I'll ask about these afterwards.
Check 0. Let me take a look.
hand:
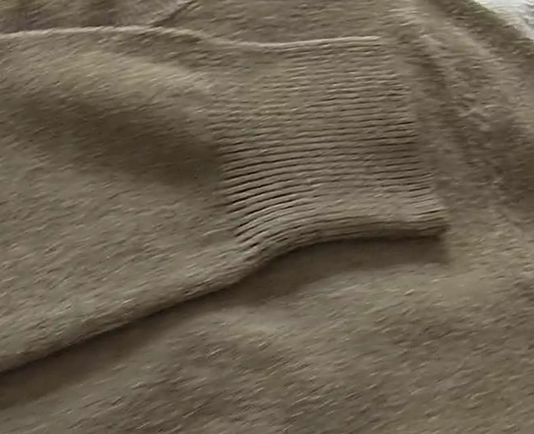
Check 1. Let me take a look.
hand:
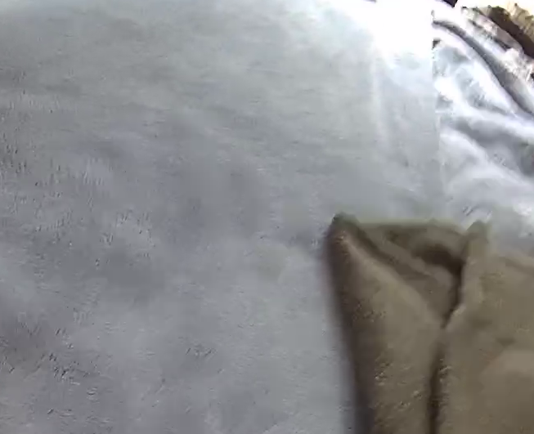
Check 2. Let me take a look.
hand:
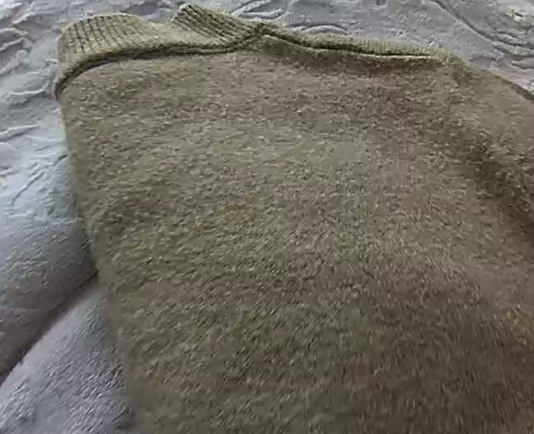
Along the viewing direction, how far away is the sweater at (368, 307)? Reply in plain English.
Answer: 0.118 m from the camera.
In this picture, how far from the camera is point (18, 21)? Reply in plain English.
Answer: I'd estimate 0.201 m.
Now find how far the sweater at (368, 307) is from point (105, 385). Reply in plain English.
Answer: Estimated: 0.079 m.
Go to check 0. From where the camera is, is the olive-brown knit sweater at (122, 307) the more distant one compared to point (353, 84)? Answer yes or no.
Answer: no
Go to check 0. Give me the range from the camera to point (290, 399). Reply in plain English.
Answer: Point (290, 399) sits about 0.126 m away.
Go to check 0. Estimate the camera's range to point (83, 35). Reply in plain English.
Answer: Maybe 0.160 m.
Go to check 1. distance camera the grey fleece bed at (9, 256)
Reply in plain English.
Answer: About 0.190 m.
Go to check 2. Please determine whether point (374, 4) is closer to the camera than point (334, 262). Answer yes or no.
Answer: no
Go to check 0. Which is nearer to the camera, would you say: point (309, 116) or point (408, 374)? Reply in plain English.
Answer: Point (408, 374) is the nearer one.
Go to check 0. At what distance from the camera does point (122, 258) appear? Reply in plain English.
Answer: Approximately 0.131 m.
